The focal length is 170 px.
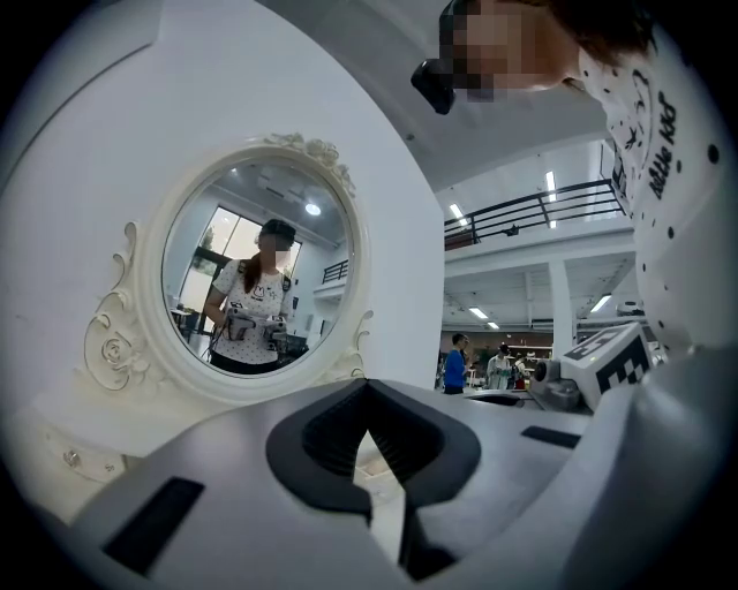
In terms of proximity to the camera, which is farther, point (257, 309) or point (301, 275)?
point (301, 275)

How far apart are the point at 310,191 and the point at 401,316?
0.512 metres

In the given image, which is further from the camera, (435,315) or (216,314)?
(435,315)

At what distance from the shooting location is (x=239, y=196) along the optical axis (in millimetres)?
316

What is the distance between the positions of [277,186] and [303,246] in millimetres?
176

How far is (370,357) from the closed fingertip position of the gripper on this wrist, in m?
0.418

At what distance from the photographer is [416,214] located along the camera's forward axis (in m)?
0.821

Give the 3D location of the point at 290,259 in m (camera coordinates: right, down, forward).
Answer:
(-0.192, -0.087, 0.401)

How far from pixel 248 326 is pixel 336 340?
204mm

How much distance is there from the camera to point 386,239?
1.984ft

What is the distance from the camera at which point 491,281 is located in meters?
3.105

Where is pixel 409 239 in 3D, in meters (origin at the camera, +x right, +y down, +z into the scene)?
(0.183, -0.248, 0.735)

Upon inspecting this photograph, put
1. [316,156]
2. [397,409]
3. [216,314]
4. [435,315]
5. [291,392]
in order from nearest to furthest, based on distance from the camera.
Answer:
[397,409], [216,314], [291,392], [316,156], [435,315]

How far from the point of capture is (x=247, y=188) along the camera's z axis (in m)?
0.327

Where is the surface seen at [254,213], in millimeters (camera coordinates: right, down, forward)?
(-267, -191, 344)

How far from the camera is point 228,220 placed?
30.6cm

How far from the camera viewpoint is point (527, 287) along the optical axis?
107.91 inches

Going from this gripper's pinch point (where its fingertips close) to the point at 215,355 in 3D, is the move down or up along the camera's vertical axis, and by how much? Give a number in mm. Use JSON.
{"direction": "down", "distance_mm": 67}

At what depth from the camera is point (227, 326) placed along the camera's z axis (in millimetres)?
298

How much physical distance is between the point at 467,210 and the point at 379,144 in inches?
185.12

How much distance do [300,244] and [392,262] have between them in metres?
0.330

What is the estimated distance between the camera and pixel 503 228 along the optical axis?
117.69 inches

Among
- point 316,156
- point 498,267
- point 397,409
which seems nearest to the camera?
point 397,409

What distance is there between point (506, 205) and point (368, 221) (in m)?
4.010

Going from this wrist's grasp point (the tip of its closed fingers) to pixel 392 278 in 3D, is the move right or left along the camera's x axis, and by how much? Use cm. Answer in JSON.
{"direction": "right", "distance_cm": 7.8}

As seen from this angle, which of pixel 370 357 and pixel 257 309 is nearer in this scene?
pixel 257 309

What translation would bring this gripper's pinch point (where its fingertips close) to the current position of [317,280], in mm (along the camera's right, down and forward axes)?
(-140, -92, 335)
